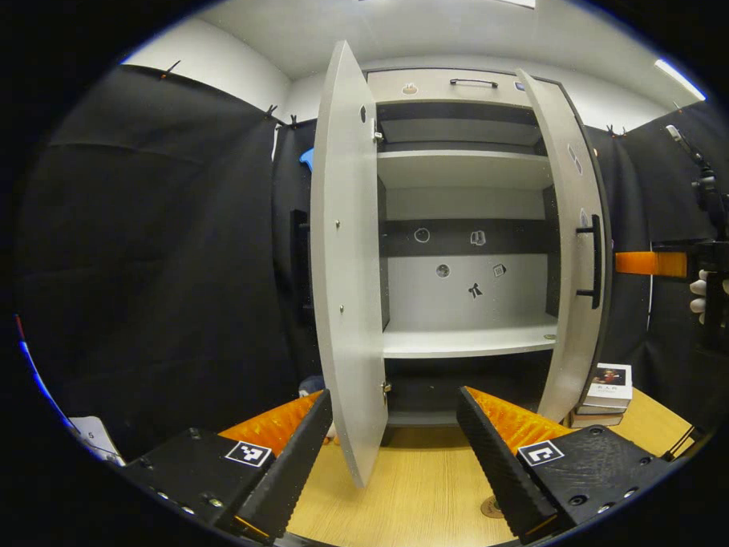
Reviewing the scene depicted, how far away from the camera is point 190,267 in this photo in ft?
2.199

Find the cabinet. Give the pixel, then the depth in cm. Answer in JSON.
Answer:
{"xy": [465, 228], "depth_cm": 66.8}

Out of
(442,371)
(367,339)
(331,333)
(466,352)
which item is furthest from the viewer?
(442,371)

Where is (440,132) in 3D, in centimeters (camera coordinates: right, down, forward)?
(19.5, -44.2, 58.3)

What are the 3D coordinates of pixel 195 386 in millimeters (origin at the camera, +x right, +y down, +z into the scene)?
(-569, 403, 627)

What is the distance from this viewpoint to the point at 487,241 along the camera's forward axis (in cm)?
65.6

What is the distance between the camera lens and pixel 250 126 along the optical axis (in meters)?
0.812

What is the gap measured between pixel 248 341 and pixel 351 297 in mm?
727

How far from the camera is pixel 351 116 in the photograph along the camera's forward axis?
0.953 ft

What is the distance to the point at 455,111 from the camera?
454 millimetres

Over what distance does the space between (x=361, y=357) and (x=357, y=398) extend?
0.063m

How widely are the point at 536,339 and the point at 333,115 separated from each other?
0.578 m

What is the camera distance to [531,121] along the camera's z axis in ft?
1.396

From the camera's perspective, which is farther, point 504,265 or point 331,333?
point 504,265

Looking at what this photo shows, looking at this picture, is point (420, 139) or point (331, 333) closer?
point (331, 333)

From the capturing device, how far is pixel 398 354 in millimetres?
456

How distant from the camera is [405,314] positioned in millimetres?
719

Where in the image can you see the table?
(414,485)

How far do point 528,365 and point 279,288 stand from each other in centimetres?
96.7
